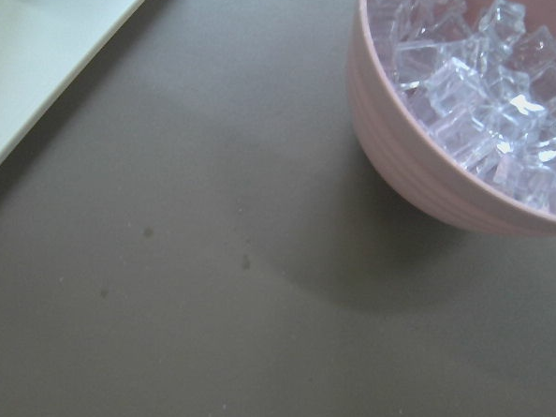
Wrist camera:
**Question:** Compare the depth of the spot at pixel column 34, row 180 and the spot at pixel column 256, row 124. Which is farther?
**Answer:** Farther: the spot at pixel column 256, row 124

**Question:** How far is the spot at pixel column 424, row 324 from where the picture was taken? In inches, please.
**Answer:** 10.7 in from the camera.

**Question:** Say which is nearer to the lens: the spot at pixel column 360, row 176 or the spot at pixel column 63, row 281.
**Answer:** That's the spot at pixel column 63, row 281.

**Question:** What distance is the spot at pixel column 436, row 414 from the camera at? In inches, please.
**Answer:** 10.2 in, roughly.

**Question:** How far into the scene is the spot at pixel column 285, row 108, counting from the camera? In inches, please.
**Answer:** Roughly 11.3 in.

